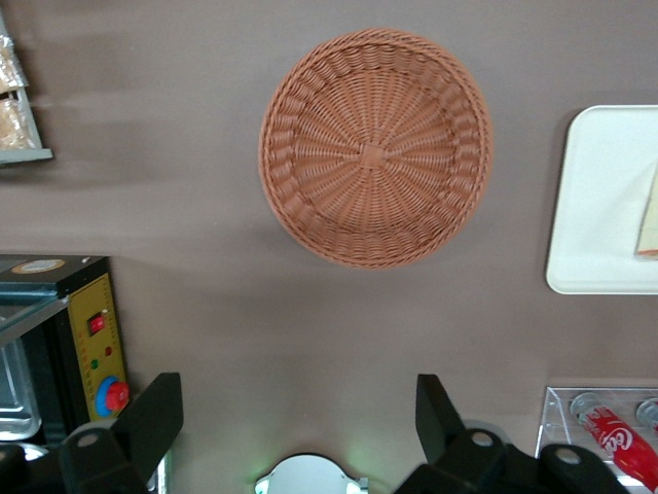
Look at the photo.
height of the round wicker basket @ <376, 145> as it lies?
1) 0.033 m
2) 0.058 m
2
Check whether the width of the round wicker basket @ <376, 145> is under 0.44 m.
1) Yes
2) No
1
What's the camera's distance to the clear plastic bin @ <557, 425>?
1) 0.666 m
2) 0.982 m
1
